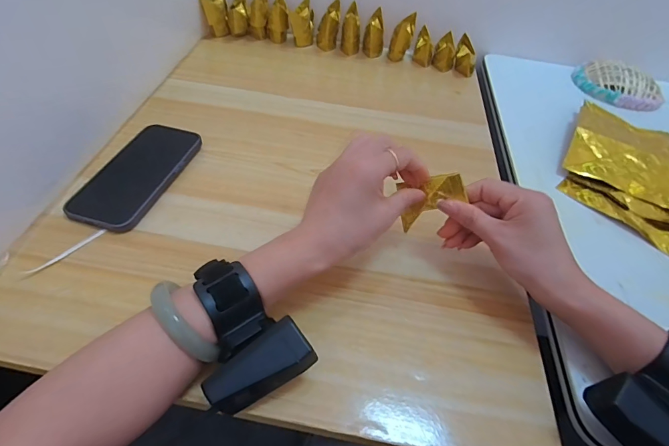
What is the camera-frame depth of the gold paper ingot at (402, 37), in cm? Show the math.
Edges: (412, 13), (395, 62)
True span across the view ≈ 8.5 cm
Span in the image = √((412 - 395)² + (62 - 13)²) = 52 px
Focal length ≈ 380 px
Depth = focal length · true span / span in the image = 380 · 8.5 / 52 = 62.1 cm
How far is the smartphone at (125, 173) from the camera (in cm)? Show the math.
Edges: (89, 225), (187, 130)
True span across the view ≈ 14.5 cm
Span in the image = √((187 - 89)² + (225 - 130)²) = 136 px
Depth = focal length · true span / span in the image = 380 · 14.5 / 136 = 40.5 cm
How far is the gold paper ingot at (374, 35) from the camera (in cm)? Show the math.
Edges: (377, 8), (376, 57)
True span across the view ≈ 8.2 cm
Span in the image = √((377 - 376)² + (57 - 8)²) = 49 px
Depth = focal length · true span / span in the image = 380 · 8.2 / 49 = 63.6 cm
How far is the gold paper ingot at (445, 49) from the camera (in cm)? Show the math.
Edges: (449, 31), (442, 72)
True span across the view ≈ 6.9 cm
Span in the image = √((449 - 442)² + (72 - 31)²) = 42 px
Depth = focal length · true span / span in the image = 380 · 6.9 / 42 = 62.4 cm
